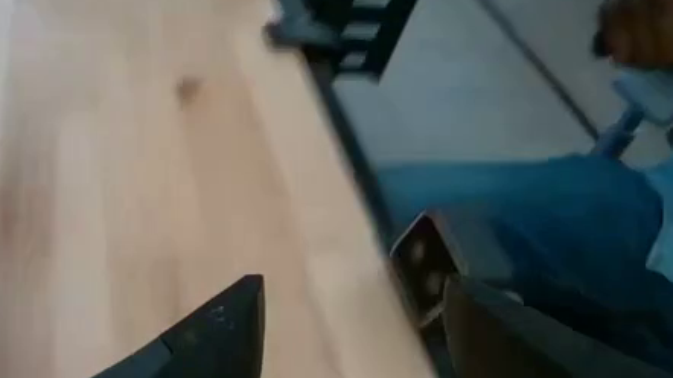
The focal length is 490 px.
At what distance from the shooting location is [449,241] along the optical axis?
0.221m

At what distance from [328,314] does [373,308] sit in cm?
2.5

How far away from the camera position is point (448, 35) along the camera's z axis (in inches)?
97.27

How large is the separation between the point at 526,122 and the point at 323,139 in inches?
79.24

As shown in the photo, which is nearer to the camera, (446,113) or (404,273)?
(404,273)

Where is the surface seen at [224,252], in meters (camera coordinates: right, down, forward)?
(-0.056, 0.032, 0.241)

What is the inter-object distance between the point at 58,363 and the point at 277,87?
220 mm

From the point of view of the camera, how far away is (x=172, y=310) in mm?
213

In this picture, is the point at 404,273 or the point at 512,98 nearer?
the point at 404,273

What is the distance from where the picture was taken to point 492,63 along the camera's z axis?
240.9 centimetres

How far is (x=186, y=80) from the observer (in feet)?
1.043

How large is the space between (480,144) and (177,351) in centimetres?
196.7

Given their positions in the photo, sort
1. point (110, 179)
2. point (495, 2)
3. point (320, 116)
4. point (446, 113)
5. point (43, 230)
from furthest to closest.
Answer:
point (495, 2)
point (446, 113)
point (320, 116)
point (110, 179)
point (43, 230)

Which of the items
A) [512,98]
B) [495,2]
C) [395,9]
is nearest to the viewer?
[395,9]

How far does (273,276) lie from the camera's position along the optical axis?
24.1cm

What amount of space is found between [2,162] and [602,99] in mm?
2720

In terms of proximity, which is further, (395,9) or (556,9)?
(556,9)

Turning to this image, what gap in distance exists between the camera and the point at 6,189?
22.7 cm

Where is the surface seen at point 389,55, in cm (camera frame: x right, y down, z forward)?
(7.0, -18.0, 68.8)

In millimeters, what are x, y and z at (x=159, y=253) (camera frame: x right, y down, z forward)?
(-85, 31, 229)

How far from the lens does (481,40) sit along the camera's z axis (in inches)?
99.89

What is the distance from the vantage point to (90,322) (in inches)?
7.81

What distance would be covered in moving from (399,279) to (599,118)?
96.03 inches
